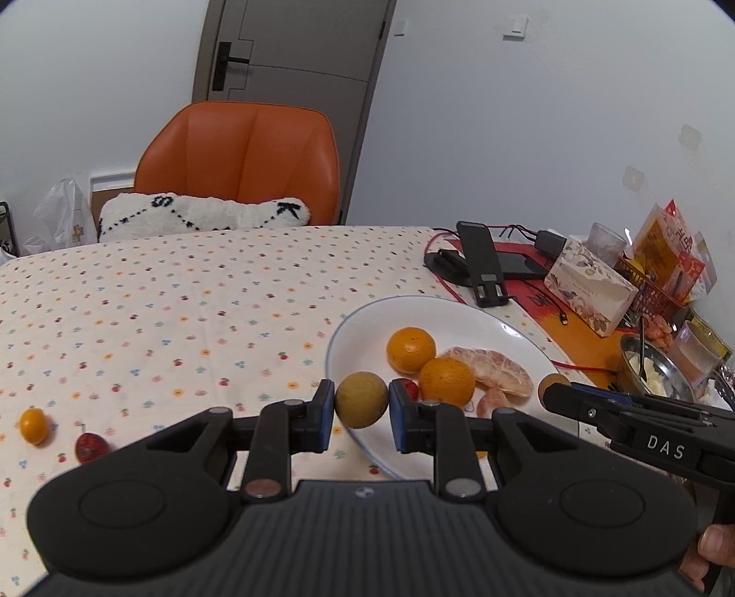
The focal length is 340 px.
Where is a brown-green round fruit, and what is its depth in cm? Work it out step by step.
Pixel: (361, 401)
Opposite edges: (361, 372), (361, 428)
Size in pixels = 428 - 372 = 56 px
Real size ≈ 2.5 cm
Depth = focal length × real size / size in pixels = 340 × 2.5 / 56 = 15.2 cm
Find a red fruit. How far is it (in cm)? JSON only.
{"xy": [90, 446], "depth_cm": 14.6}
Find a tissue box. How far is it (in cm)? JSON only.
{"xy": [583, 280], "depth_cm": 43.3}
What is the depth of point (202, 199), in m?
0.629
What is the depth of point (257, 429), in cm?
8.6
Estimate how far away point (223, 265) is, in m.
0.365
